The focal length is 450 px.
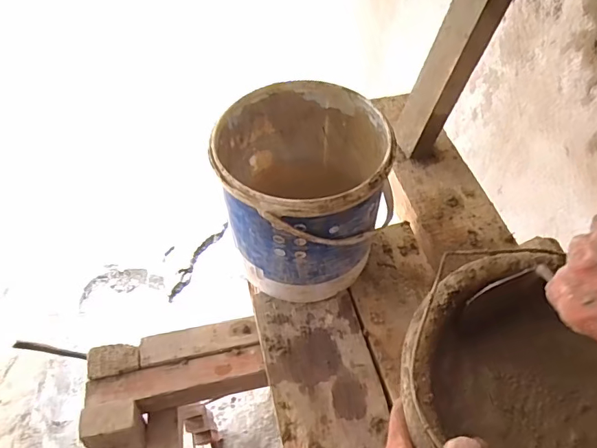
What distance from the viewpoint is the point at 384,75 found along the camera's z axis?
1.722 meters

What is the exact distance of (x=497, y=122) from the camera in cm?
106.5

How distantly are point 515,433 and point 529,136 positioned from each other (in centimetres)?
77.8

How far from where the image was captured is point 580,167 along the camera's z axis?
83.1cm

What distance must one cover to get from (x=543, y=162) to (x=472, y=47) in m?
0.496

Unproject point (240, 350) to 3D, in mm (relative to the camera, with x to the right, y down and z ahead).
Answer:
(-72, 159, 578)

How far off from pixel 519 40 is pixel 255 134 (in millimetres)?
687

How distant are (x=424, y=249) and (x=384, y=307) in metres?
0.108

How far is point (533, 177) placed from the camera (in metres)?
0.978

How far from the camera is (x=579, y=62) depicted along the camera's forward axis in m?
0.770

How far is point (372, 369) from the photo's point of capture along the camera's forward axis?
1.658 ft

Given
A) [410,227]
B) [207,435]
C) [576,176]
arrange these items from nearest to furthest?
1. [410,227]
2. [576,176]
3. [207,435]

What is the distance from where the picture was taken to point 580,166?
83.1 cm

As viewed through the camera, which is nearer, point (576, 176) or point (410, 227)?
point (410, 227)

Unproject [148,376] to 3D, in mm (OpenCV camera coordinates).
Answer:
(-180, 184, 561)

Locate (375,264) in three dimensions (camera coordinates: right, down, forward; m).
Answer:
(0.101, 0.052, 0.587)

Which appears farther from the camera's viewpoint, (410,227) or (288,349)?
(410,227)

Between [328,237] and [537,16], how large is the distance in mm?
720

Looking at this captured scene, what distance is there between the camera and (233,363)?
57.0cm

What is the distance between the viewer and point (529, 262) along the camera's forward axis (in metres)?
0.386

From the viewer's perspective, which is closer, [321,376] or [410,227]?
[321,376]

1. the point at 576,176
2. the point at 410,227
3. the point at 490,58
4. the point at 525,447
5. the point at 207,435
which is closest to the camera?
the point at 525,447

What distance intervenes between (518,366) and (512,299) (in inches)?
2.29
